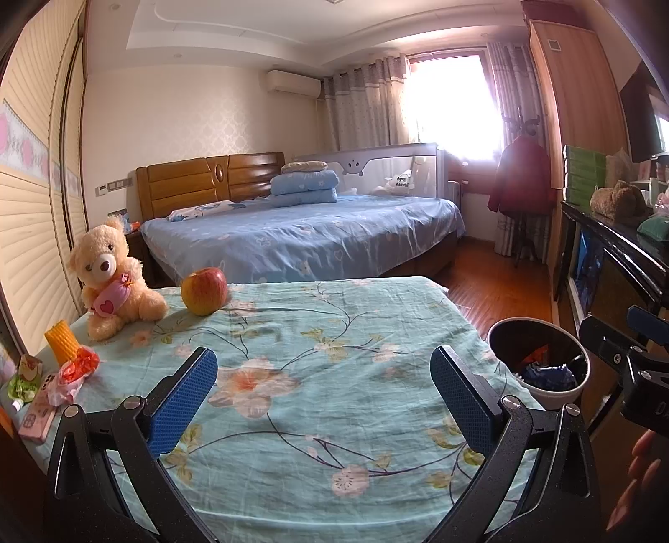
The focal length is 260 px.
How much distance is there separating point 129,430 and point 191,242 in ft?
2.928

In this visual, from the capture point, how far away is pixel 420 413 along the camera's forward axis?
21.4cm

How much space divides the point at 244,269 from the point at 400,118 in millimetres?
2735

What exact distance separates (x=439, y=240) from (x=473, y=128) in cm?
165.5

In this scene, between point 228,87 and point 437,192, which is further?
point 228,87

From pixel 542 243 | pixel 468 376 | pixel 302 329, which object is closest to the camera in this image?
pixel 468 376

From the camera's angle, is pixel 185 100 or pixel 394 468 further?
pixel 185 100

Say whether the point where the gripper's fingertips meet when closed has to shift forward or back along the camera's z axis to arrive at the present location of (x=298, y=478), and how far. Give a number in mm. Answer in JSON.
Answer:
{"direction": "forward", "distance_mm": 31}

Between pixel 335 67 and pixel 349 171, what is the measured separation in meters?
1.778

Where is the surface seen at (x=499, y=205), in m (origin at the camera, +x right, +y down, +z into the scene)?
(1.598, -0.626, 1.871)

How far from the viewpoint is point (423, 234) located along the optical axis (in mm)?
1281

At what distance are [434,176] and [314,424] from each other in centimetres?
206.4

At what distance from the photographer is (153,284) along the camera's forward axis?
73.02 inches

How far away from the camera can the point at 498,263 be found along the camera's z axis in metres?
1.891

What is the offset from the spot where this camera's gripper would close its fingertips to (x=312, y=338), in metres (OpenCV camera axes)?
(-0.014, 0.055, 0.227)

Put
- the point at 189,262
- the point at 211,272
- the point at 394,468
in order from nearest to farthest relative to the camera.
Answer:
1. the point at 394,468
2. the point at 211,272
3. the point at 189,262

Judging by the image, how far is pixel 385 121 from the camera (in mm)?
2608

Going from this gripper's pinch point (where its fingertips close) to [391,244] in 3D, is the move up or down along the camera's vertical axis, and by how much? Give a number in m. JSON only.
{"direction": "up", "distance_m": 0.161}

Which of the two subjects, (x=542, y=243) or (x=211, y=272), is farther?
(x=542, y=243)

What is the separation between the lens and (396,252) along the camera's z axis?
1087 mm

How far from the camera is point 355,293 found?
0.473m

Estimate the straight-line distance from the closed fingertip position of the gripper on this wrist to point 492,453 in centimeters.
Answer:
9.8

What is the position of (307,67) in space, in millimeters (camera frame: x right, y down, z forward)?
(-190, -2680, 2534)

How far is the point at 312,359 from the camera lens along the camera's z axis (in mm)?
314

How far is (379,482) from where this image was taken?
15.1cm

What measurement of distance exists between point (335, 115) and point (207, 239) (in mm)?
3144

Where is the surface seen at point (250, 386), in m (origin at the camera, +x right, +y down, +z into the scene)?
(-0.083, 0.130, 0.270)
